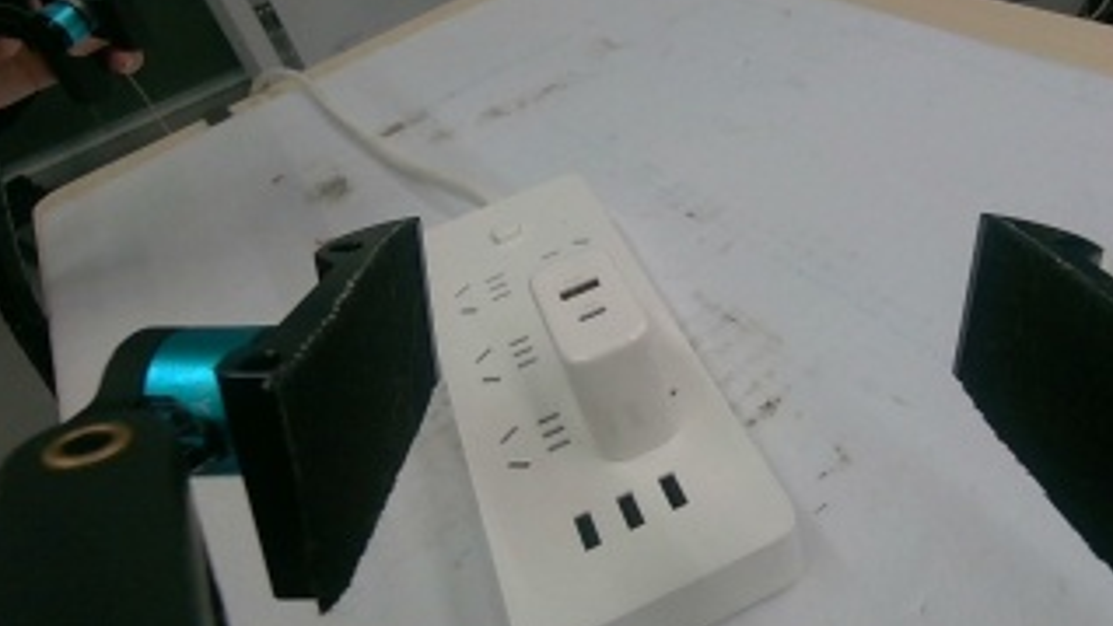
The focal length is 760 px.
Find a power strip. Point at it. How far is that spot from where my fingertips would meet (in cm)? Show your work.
Where the fingertips would meet: pixel (696, 351), depth ≈ 11.2 cm
Power strip: pixel (638, 519), depth ≈ 22.2 cm
Forward = object depth - fingertip depth = 22.2 - 11.2 = 11.0 cm
Right of the fingertips ≈ -0.8 cm
Down from the fingertips ≈ 5.6 cm
Total distance = sqrt(forward^2 + right^2 + down^2) = sqrt(11.0^2 + (-0.8)^2 + 5.6^2) = 12.4 cm
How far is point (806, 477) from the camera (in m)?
0.253
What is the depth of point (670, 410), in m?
0.239
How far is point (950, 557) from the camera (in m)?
0.225
